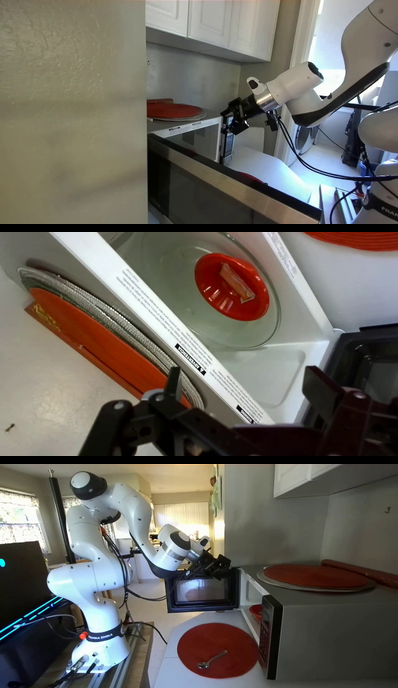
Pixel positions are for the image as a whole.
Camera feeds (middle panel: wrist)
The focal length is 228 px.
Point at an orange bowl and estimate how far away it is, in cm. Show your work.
Location: (215, 294)
Endpoints: (194, 275), (270, 298)
Apparent size = sqrt((270 - 194)^2 + (298 - 275)^2) = 79 px
Actual size ≈ 14.6 cm
Distance = focal length * actual size / apparent size = 228 * 14.6 / 79 = 42.1 cm
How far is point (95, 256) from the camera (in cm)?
22.2
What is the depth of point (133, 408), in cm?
11.1
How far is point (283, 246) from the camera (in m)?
0.381
